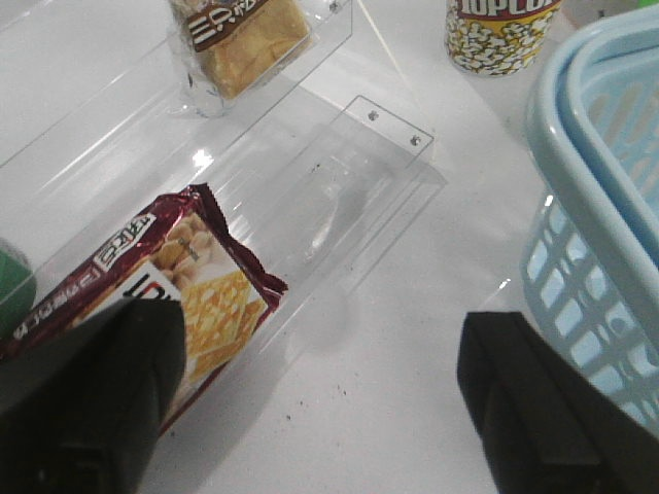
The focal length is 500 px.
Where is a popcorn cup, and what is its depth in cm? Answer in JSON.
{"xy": [495, 36], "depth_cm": 42.5}
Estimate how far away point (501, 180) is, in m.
0.42
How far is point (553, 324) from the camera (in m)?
0.33
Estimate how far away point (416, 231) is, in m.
0.40
